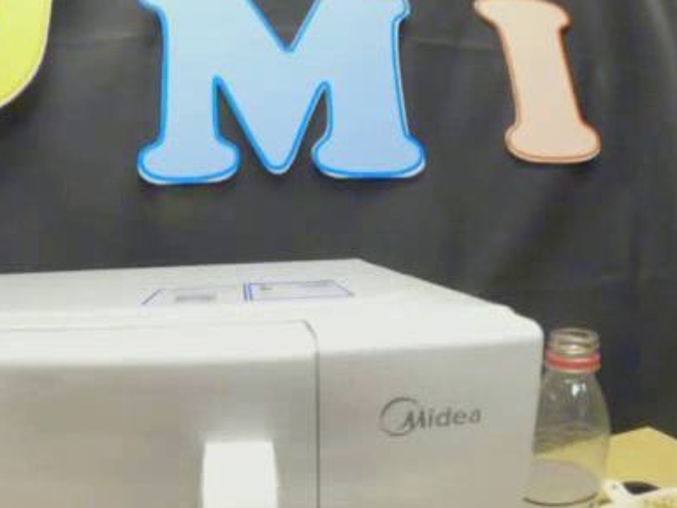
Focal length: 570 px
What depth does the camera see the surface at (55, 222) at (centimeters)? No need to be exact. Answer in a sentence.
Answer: Looking through the camera, the surface at (55, 222) is about 59 cm away.
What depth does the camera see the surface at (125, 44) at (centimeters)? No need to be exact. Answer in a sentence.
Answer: Looking through the camera, the surface at (125, 44) is about 62 cm away.
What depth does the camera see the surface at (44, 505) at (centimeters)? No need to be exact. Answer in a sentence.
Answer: Looking through the camera, the surface at (44, 505) is about 16 cm away.
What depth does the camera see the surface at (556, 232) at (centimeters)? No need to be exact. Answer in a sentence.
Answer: Looking through the camera, the surface at (556, 232) is about 77 cm away.
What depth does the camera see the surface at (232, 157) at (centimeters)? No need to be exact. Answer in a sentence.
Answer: Looking through the camera, the surface at (232, 157) is about 66 cm away.
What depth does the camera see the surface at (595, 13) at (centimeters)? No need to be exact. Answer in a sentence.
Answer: Looking through the camera, the surface at (595, 13) is about 86 cm away.
